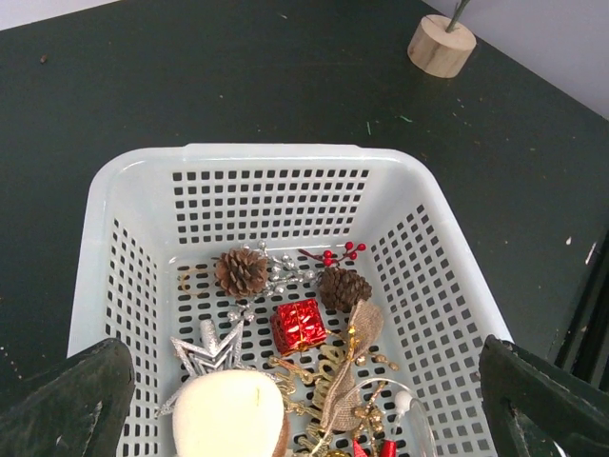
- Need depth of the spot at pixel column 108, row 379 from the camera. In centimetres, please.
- ~8.3cm
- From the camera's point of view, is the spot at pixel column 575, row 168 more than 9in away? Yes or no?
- Yes
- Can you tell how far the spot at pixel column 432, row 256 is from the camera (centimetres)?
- ~30.4cm
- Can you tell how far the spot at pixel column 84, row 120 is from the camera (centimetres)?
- ~40.4cm
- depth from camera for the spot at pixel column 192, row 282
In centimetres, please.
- ~33.0cm
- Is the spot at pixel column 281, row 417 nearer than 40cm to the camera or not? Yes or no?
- Yes
